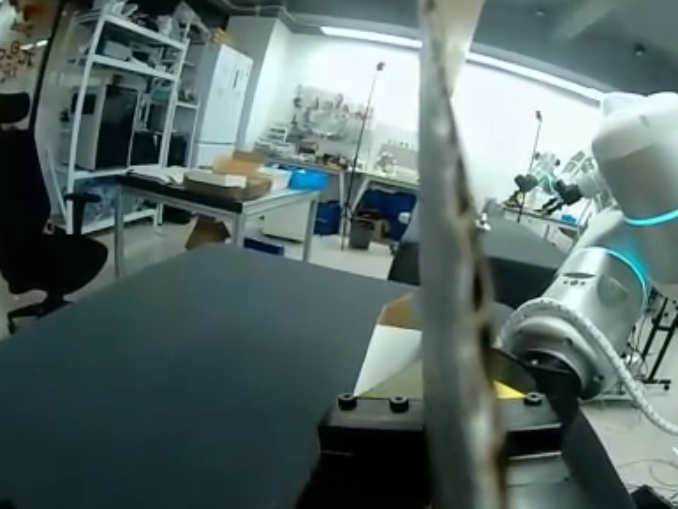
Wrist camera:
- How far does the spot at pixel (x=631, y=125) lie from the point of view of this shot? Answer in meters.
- 0.194 meters
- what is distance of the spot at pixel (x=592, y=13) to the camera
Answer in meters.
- 2.309 meters
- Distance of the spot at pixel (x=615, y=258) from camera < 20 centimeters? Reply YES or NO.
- NO
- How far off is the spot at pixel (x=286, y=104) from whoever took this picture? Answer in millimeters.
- 4762 millimeters
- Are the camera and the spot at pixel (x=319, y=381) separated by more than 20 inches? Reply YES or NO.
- NO
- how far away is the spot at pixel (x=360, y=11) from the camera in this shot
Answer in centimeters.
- 396.6 centimeters
